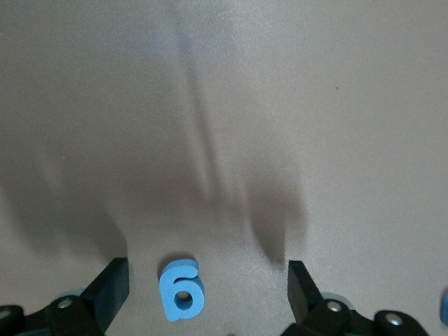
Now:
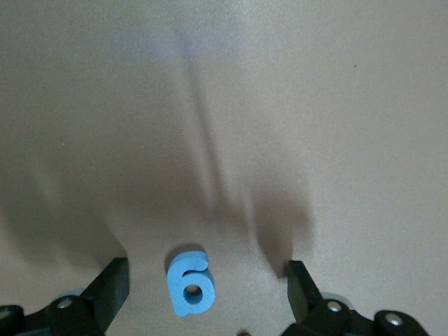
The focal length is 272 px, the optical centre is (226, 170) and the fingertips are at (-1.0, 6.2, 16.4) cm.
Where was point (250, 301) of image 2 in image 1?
[238, 306]
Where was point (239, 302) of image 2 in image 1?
[227, 307]
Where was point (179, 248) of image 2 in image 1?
[171, 257]
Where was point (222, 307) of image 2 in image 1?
[211, 313]
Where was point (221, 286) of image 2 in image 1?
[211, 292]
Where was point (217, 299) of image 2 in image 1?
[206, 305]
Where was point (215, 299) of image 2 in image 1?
[204, 306]
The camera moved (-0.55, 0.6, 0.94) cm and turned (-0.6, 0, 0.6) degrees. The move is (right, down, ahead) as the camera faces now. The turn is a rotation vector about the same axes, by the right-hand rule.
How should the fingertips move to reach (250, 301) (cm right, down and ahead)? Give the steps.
Match in image 1: (238, 306)
Lens distortion: small
With the camera's turn undone = (238, 306) rotated by (0.6, 0, -0.6) degrees = (239, 302)
Parallax in x = 239 - 250 = -11 px
Pixels from centre = 239 - 226 = 13 px
Depth = (focal length · move right - pixels from centre · move ahead) / parallax = (272 · (-0.55) - 13 · 0.94) / (-11) = (-149.6 - 12.22) / (-11) = -161.82 / (-11) = 14.7 cm
Right of the camera = (x - centre x) · depth / focal length = (250 - 226) · 14.7 / 272 = 1.3 cm
Down from the camera = (y - centre y) · depth / focal length = (301 - 170) · 14.7 / 272 = 7.1 cm
Offset = (right, down, depth) - fingertips = (1.3, 7.1, 14.7) - (-1.0, 6.2, 16.4) = (2.3, 0.9, -1.7) cm
Between the fingers? maybe
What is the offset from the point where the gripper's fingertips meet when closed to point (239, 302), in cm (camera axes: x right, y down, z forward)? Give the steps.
Match in image 1: (227, 307)
Lens distortion: small, but the shift is too small to rely on once the turn is undone
Depth ≈ 15.2 cm
Right of the camera = (x - centre x) · depth / focal length = (239 - 226) · 15.2 / 272 = 0.7 cm
Down from the camera = (y - centre y) · depth / focal length = (302 - 170) · 15.2 / 272 = 7.4 cm
Offset = (right, down, depth) - fingertips = (0.7, 7.4, 15.2) - (-1.0, 6.2, 16.4) = (1.7, 1.2, -1.2) cm
Between the fingers? maybe
